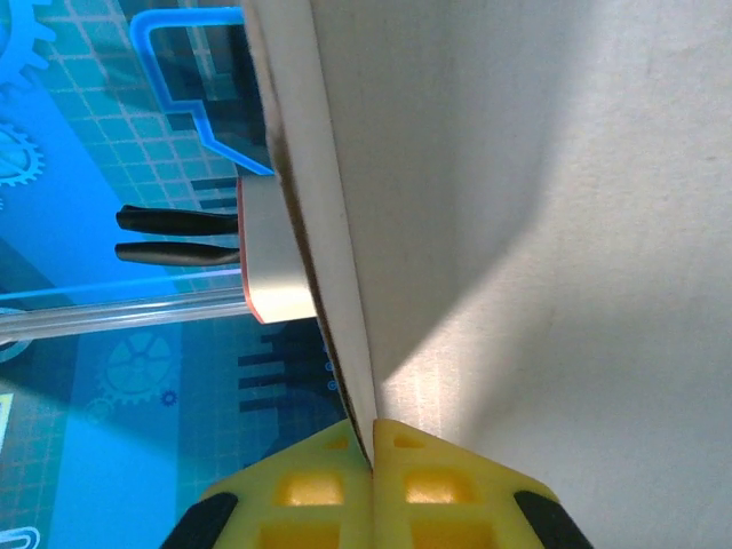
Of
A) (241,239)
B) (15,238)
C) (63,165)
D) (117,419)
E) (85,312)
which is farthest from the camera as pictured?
(85,312)

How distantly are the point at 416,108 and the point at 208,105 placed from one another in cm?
51.6

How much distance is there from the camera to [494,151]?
77 millimetres

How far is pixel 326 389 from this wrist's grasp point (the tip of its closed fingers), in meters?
0.757

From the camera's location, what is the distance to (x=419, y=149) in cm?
7.7

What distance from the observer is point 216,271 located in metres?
0.823

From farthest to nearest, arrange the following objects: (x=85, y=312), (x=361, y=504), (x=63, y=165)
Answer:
(x=85, y=312) > (x=63, y=165) > (x=361, y=504)

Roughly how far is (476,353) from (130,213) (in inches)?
16.41

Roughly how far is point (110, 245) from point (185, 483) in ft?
1.342

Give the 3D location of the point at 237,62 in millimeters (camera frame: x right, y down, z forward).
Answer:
(-140, -233, 477)

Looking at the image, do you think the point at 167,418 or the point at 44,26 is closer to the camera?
the point at 44,26

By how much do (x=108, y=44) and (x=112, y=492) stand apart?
0.669 m

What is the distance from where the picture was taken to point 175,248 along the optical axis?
0.422 metres

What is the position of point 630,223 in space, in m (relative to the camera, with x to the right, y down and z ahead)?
(0.049, -0.010, 0.083)

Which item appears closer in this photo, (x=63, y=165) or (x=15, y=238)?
(x=63, y=165)

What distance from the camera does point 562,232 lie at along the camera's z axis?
0.083 meters

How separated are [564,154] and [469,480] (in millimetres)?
55

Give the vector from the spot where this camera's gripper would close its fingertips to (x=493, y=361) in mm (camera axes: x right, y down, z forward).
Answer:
(28, -15, 11)

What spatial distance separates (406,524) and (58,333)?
985 mm

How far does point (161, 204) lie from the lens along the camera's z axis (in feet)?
2.129

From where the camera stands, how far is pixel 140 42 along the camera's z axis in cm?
44.3

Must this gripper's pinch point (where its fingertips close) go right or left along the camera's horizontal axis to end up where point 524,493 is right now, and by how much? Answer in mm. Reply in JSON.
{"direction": "right", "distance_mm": 21}

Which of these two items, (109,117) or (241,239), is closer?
(241,239)

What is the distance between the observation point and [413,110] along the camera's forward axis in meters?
0.073

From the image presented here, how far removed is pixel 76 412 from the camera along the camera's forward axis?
0.782 meters

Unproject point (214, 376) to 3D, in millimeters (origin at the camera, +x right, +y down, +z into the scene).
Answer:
(-284, 181, 827)

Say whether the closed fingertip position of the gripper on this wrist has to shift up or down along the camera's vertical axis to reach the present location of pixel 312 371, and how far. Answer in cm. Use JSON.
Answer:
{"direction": "down", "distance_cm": 13.8}
